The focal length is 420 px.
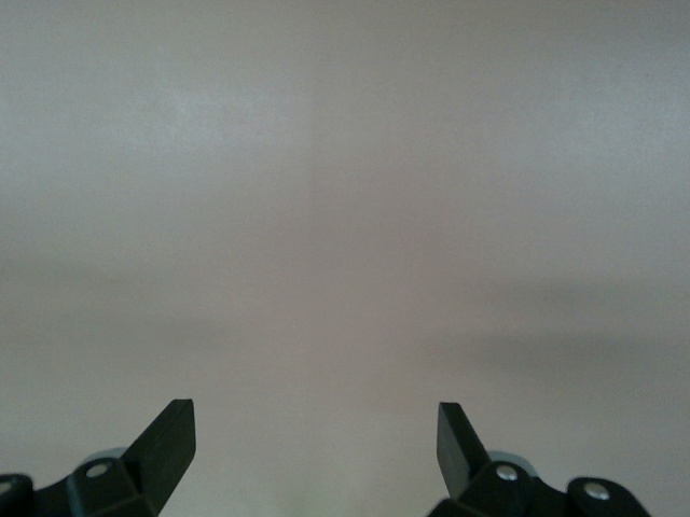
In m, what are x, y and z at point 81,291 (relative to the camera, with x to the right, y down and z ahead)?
(-0.372, 0.044, 0.578)

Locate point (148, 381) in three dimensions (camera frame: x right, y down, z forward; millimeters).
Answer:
(-287, 175, 595)

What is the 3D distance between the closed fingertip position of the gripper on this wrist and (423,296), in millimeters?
389

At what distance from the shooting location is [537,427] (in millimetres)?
557

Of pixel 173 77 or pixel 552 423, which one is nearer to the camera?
pixel 173 77

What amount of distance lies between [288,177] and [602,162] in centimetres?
37.7

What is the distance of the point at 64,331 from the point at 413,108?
569 mm

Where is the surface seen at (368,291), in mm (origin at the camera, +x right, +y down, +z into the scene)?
(26, 40, 542)

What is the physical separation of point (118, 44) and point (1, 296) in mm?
390

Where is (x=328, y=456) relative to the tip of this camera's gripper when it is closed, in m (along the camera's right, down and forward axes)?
(-0.017, 0.220, 0.429)

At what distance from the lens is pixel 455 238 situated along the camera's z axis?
0.520m

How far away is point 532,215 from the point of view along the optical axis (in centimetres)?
50.7

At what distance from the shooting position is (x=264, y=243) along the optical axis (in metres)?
0.542

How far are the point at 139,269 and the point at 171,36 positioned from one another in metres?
0.301

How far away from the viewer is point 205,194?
1.762ft

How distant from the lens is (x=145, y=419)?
608 mm

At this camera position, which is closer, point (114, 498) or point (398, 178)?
point (114, 498)

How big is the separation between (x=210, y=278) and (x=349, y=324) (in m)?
0.196

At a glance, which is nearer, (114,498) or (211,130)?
(114,498)

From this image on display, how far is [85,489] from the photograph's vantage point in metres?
0.099

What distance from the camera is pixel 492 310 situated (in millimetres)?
533

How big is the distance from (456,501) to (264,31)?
0.532 meters

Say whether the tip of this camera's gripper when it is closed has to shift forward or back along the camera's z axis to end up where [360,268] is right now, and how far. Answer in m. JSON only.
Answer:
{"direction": "forward", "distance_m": 0.373}

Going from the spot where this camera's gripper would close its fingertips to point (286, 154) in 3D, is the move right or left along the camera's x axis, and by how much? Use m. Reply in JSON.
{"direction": "left", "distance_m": 0.066}

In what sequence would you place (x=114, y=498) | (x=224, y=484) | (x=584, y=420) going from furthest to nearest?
(x=224, y=484) → (x=584, y=420) → (x=114, y=498)

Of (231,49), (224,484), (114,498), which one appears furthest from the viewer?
(224,484)

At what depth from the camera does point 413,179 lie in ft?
1.676
